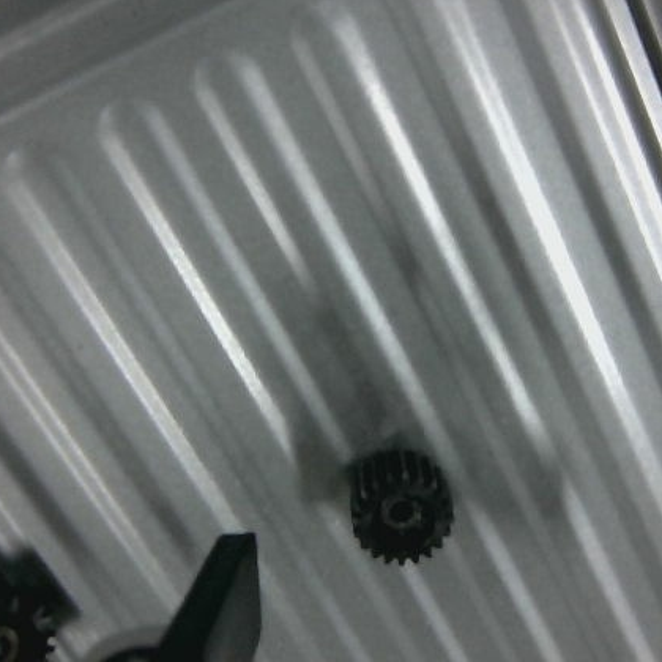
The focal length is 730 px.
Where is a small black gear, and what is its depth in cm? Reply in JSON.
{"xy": [402, 505], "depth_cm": 15.5}
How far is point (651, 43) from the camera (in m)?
0.146
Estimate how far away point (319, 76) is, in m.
0.141
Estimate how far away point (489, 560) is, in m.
0.169
